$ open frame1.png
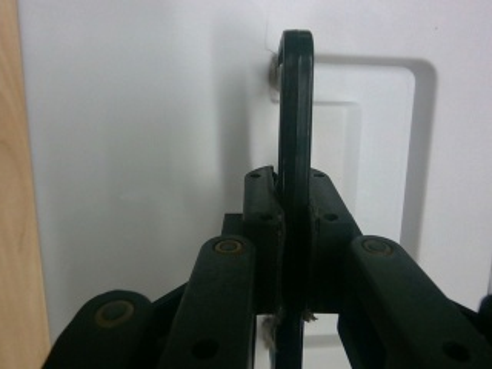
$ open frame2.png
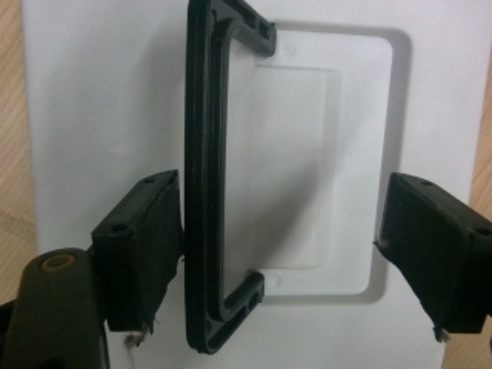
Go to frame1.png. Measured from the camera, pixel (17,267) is 0.304 m away.
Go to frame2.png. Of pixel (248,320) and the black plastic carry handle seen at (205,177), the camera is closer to the black plastic carry handle seen at (205,177).
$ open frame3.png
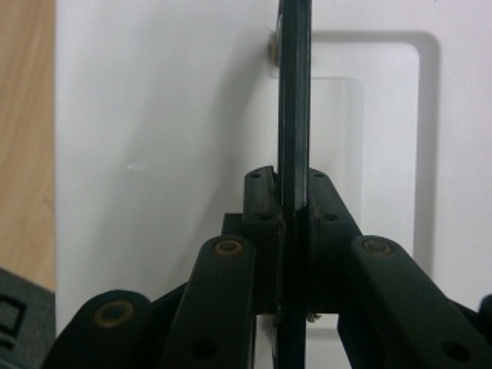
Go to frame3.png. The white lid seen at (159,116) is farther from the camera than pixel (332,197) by 0.079 m.
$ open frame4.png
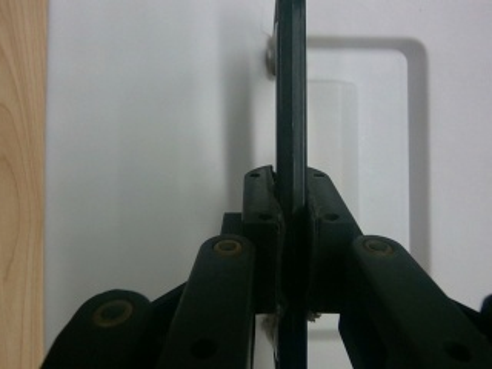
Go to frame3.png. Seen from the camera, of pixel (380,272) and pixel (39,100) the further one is pixel (39,100).
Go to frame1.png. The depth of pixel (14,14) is 0.275 m.
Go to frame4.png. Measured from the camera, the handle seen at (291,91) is 0.090 m away.
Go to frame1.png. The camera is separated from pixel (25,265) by 0.304 m.
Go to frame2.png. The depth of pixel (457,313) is 0.071 m.
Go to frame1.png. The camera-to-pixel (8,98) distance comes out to 0.283 m.
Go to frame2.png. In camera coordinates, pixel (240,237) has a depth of 0.138 m.
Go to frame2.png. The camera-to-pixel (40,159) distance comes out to 0.129 m.
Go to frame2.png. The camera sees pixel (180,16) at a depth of 0.123 m.
